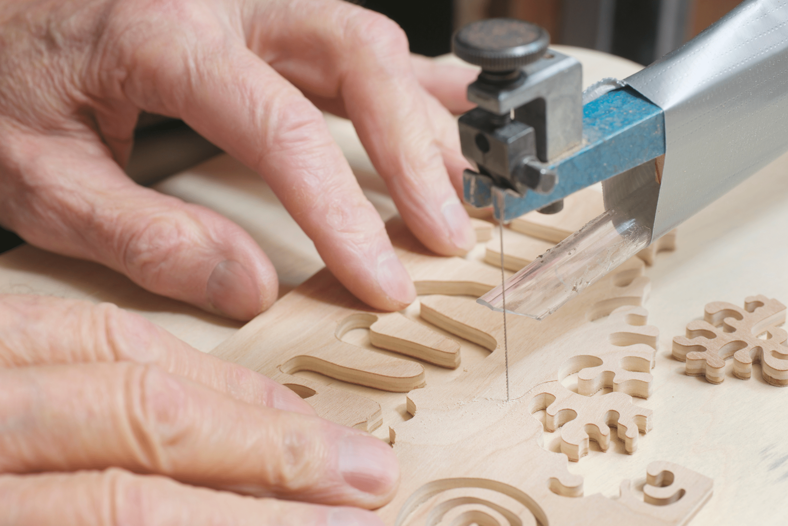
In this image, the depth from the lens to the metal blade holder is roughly 29 cm.
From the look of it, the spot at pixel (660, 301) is 36 cm from the camera.
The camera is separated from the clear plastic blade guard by 33 cm.
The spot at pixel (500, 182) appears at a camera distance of 29 cm.
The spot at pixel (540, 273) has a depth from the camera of 33 cm.
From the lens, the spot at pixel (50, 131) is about 41 cm away.
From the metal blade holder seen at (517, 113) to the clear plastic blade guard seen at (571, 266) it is 7 cm.
